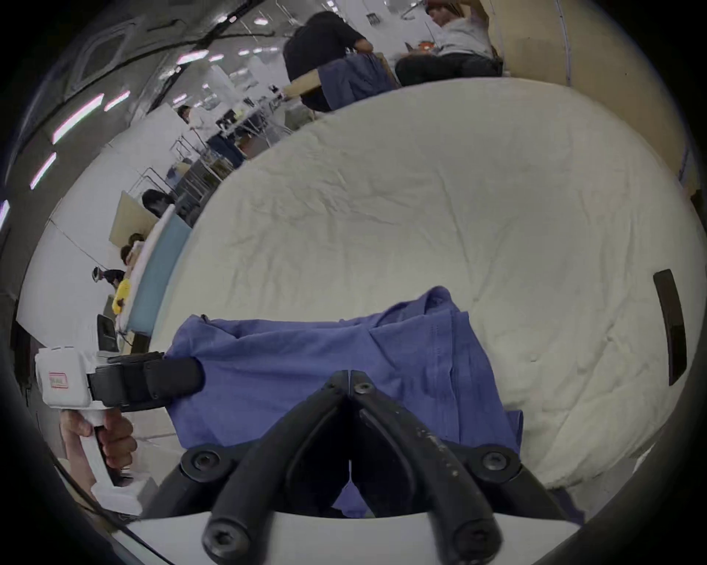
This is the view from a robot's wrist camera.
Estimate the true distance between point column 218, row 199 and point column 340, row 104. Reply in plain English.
The distance from point column 218, row 199 to point column 340, row 104 is 75.8 centimetres.
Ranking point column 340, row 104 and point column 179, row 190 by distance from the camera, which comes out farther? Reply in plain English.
Of point column 340, row 104 and point column 179, row 190, the more distant from the viewpoint is point column 179, row 190.
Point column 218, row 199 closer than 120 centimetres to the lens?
yep
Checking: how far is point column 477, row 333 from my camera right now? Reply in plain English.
Seen from the camera, point column 477, row 333 lies at a depth of 18.3 centimetres.
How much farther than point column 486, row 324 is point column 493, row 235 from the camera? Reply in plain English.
From the viewpoint, point column 493, row 235 is farther than point column 486, row 324 by approximately 3.4 centimetres.
